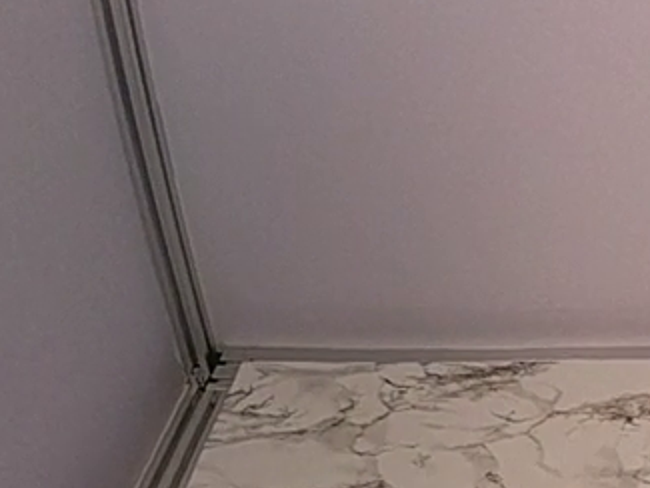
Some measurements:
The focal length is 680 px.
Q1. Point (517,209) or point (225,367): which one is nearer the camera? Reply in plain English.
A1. Going with point (517,209).

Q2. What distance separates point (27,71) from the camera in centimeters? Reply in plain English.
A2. About 45.3cm.

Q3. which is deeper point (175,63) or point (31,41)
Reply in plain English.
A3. Point (175,63) is deeper.

